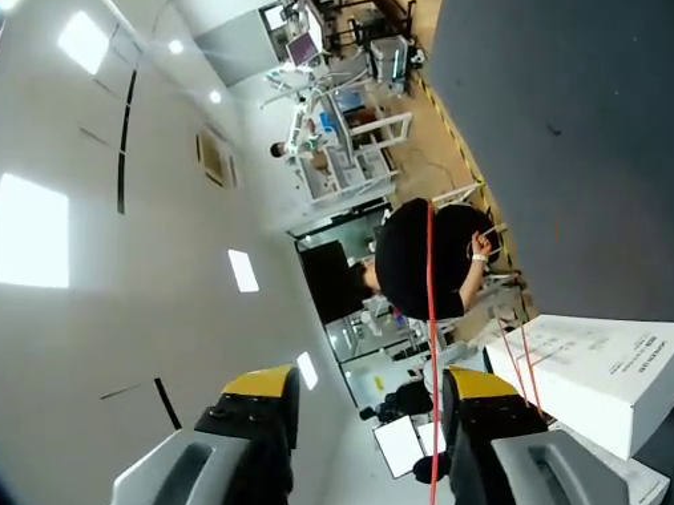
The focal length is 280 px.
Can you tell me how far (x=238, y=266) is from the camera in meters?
3.698

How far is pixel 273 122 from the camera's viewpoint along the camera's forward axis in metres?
4.863

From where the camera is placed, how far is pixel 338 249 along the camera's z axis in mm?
2280

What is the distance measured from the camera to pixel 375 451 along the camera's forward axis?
3.657 meters

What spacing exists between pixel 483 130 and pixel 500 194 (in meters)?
0.102

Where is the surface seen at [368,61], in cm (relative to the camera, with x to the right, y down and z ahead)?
(23.0, -167.5, 204.3)

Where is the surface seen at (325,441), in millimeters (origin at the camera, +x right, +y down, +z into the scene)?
(-297, 3168, 3938)

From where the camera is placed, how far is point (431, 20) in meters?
1.367

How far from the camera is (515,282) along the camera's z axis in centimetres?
177.7

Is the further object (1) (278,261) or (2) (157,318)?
(1) (278,261)

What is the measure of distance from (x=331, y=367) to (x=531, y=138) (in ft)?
20.338

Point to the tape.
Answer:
[430, 295]

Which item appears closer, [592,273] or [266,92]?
[592,273]

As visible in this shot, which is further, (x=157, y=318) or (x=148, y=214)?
(x=148, y=214)

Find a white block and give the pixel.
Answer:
(602, 375)

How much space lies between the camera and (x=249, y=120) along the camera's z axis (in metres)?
4.939

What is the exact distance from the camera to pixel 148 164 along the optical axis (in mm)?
2189

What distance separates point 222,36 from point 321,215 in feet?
13.348

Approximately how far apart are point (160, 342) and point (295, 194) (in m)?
3.577
